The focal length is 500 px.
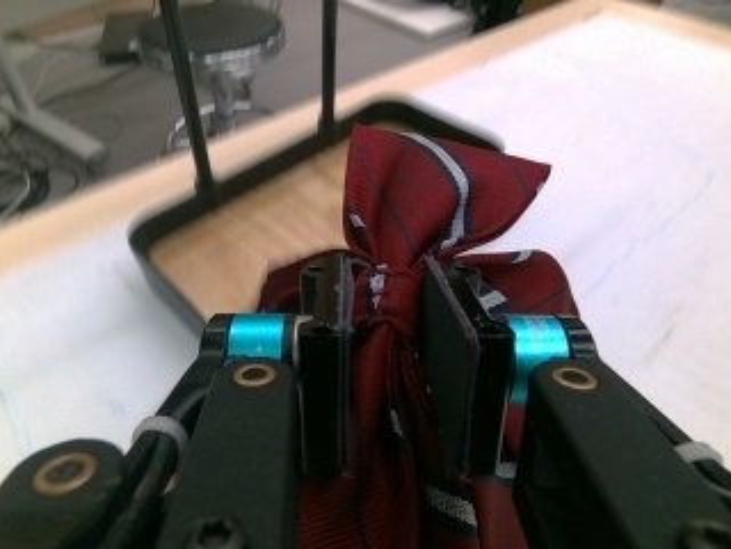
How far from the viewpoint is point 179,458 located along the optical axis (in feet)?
0.211

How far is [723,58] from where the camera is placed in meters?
0.469

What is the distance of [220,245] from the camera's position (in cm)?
25.8

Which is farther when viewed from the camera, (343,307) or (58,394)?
(58,394)

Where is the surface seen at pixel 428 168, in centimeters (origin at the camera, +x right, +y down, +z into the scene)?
(1.2, -2.1, 10.0)

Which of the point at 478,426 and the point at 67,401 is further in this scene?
the point at 67,401

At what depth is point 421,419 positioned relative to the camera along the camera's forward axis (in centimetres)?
9.3

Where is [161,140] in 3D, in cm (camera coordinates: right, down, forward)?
(-62.4, -40.8, 146.9)

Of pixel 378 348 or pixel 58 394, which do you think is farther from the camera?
pixel 58 394

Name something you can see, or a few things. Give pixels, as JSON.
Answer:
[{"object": "dark red bow tie", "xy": [403, 229]}]

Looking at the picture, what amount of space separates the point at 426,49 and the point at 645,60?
5.313ft

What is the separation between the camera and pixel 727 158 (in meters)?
0.352

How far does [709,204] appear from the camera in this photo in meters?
0.317

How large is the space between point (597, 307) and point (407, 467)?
19.5 cm

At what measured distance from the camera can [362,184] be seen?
109mm

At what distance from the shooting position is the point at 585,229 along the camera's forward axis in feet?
0.968

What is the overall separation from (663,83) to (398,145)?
0.428 m

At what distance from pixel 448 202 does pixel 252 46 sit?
103.7cm
